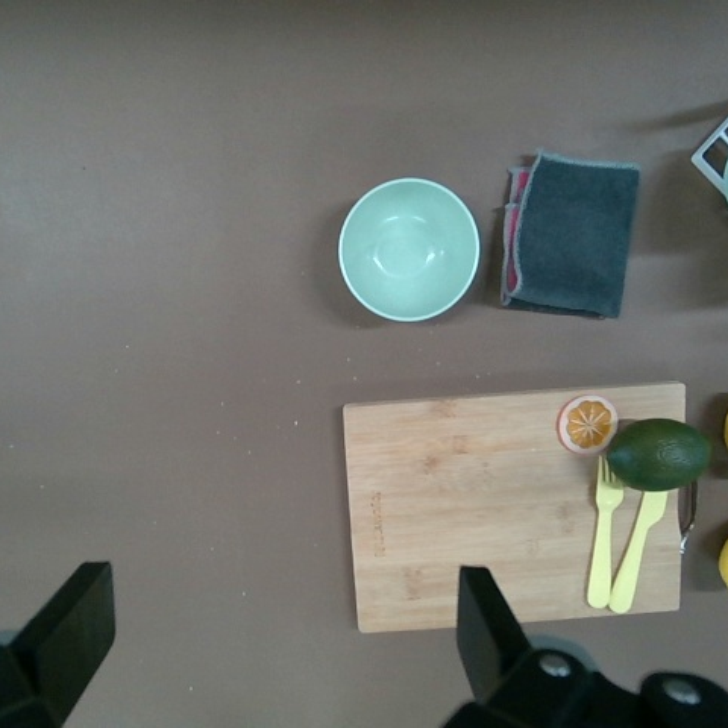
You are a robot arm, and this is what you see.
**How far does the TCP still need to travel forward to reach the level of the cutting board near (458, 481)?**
39.7 cm

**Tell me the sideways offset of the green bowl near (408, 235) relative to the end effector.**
Right by 8.6 cm

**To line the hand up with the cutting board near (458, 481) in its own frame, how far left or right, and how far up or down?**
Right by 14.0 cm, down by 9.9 cm

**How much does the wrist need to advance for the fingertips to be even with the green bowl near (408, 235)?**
38.7 cm

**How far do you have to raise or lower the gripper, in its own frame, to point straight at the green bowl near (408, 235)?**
Up by 13.5 cm

